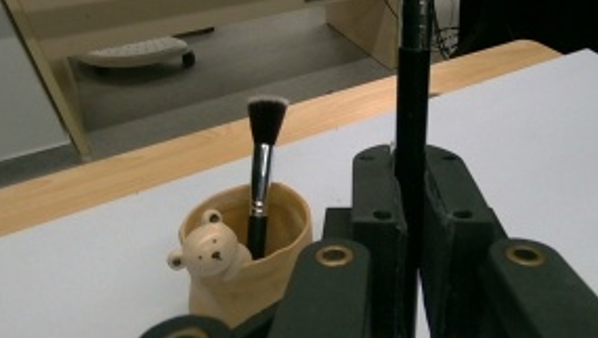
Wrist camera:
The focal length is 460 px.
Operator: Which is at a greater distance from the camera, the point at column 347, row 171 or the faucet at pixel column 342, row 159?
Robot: Not found.
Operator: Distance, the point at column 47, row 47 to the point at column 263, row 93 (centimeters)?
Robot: Around 69.9 cm.
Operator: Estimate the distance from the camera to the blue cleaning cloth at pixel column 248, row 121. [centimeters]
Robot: Can't see any blue cleaning cloth.
